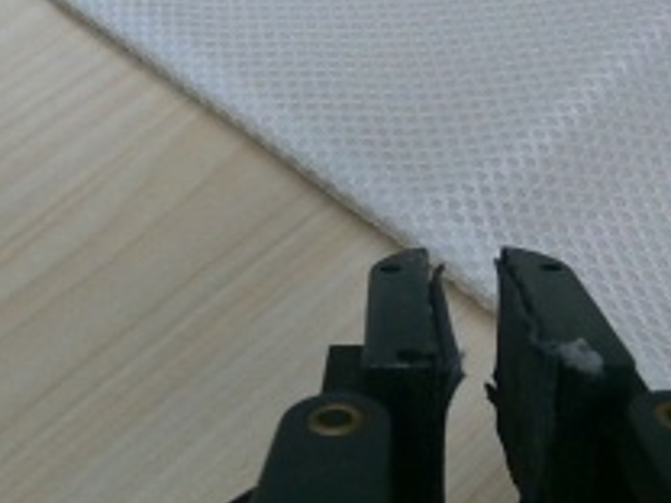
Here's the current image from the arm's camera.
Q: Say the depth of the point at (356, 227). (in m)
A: 0.169 m
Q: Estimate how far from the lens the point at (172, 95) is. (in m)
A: 0.196 m
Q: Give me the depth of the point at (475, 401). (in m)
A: 0.146 m
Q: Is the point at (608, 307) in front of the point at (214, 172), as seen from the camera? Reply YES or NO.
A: YES
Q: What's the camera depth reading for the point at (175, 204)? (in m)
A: 0.180 m
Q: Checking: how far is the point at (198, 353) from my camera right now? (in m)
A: 0.161 m
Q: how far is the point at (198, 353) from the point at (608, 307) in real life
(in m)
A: 0.092 m
